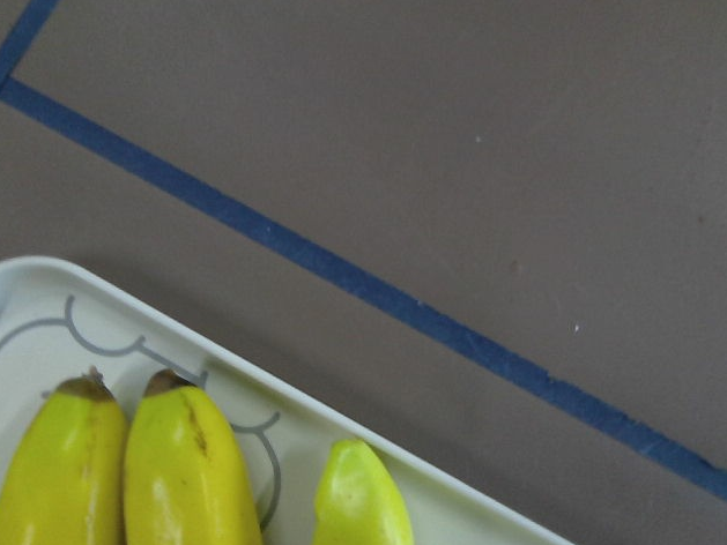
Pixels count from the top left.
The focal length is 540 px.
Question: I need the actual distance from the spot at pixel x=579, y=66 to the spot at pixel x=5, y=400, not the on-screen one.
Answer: 229 millimeters

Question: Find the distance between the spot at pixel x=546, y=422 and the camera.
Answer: 177 millimeters

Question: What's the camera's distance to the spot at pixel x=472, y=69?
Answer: 194 millimeters

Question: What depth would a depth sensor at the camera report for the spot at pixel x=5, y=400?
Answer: 177 millimeters

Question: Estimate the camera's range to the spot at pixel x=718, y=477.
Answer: 174 millimeters

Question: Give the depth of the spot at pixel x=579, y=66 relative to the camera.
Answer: 194 millimeters

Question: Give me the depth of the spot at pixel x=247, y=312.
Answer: 183 millimeters

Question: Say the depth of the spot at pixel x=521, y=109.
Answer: 192 millimeters

